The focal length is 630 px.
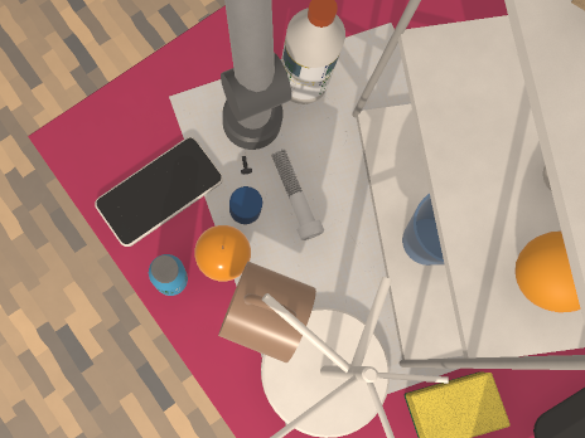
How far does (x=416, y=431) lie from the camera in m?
0.756

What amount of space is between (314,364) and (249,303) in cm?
17.7

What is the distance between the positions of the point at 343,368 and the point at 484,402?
0.242 meters

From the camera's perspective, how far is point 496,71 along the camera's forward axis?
2.103 ft

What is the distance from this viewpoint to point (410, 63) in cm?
63.4

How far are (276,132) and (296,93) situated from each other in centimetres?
5.7

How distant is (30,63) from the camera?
1536 millimetres

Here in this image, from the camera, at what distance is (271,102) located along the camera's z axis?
2.334 ft

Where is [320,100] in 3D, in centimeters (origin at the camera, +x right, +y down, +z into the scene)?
(3.5, -15.6, 84.4)

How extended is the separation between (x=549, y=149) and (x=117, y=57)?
135.1 cm

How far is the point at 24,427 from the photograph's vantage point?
4.388 feet

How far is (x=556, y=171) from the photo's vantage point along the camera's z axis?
0.405 m

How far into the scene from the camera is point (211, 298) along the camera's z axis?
30.30 inches

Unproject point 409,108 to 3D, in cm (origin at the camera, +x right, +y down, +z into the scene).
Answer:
(14.7, -14.1, 84.2)
